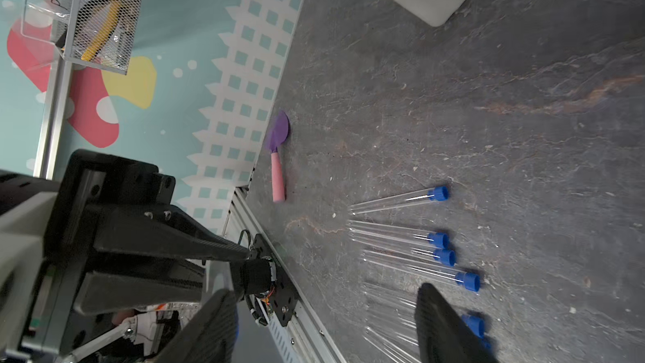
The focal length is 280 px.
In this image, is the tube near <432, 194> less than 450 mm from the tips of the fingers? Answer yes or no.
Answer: Yes
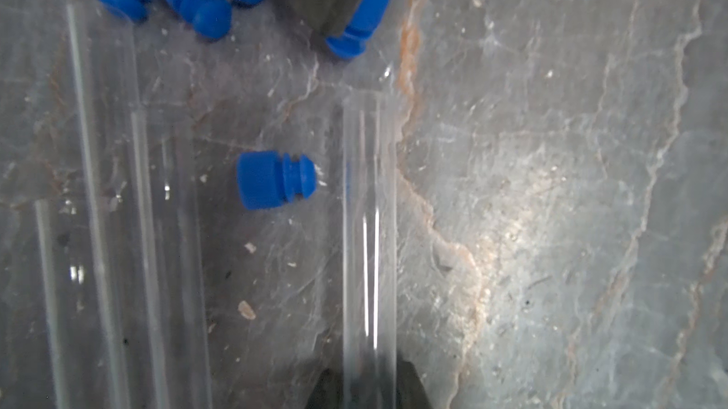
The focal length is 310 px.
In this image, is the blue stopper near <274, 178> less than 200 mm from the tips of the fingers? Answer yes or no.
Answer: Yes
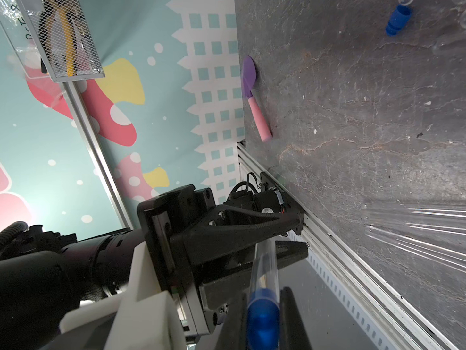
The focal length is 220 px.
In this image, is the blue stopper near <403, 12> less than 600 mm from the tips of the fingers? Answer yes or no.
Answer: Yes
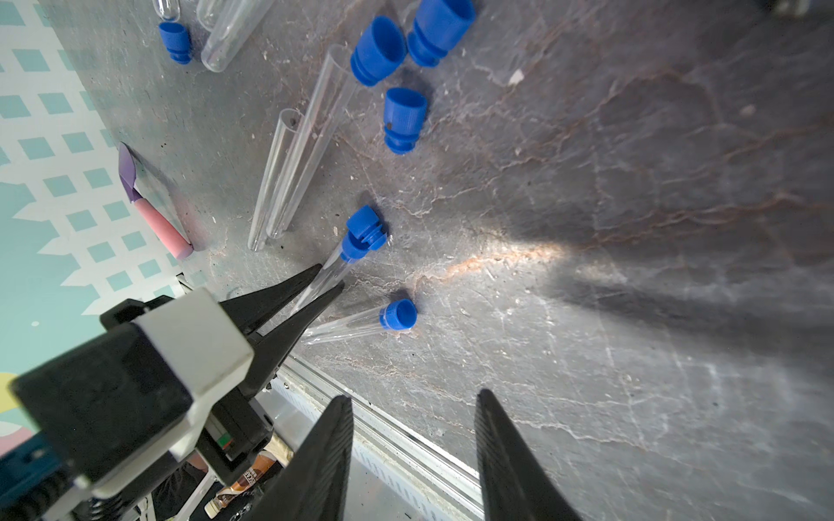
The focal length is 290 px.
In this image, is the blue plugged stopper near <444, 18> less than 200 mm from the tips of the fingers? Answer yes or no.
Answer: Yes
